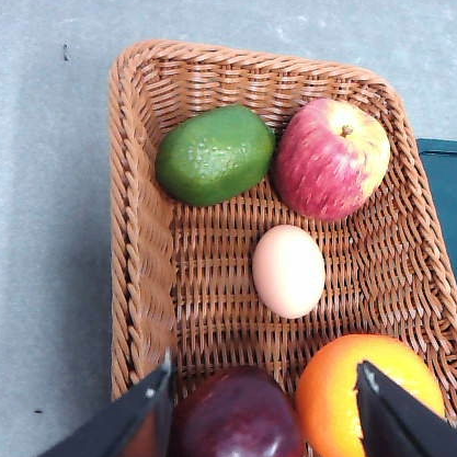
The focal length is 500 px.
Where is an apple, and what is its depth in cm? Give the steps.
Location: (333, 157)
Edges: (297, 212), (361, 111)
Size in pixels = √((361 − 297)² + (212 − 111)²) = 120 px
Real size ≈ 7.7 cm
Distance = focal length × real size ÷ size in pixels = 500 × 7.7 ÷ 120 = 32.1 cm
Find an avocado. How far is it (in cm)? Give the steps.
Location: (216, 155)
Edges: (160, 183), (269, 128)
Size in pixels = √((269 − 160)² + (183 − 128)²) = 122 px
Real size ≈ 7.7 cm
Distance = focal length × real size ÷ size in pixels = 500 × 7.7 ÷ 122 = 31.6 cm
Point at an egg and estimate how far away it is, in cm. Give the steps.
Location: (286, 261)
Edges: (288, 225), (288, 318)
Size in pixels = 318 − 225 = 93 px
Real size ≈ 5.7 cm
Distance = focal length × real size ÷ size in pixels = 500 × 5.7 ÷ 93 = 30.6 cm
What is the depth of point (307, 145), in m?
0.300
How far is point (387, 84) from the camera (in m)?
0.352
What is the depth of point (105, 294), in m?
0.304
